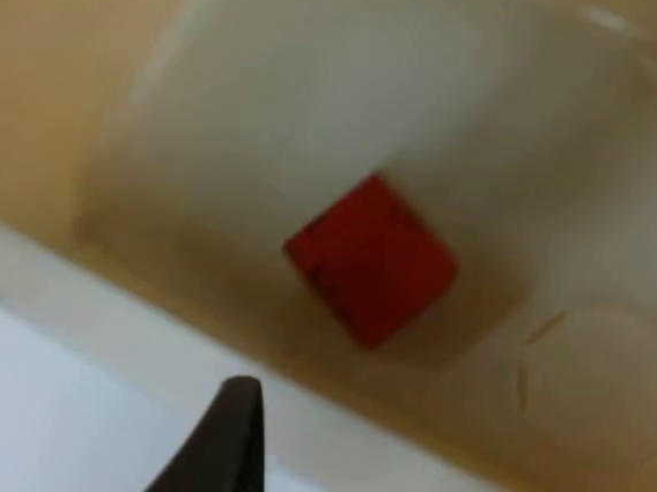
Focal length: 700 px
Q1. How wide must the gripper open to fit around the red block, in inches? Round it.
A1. 2 inches

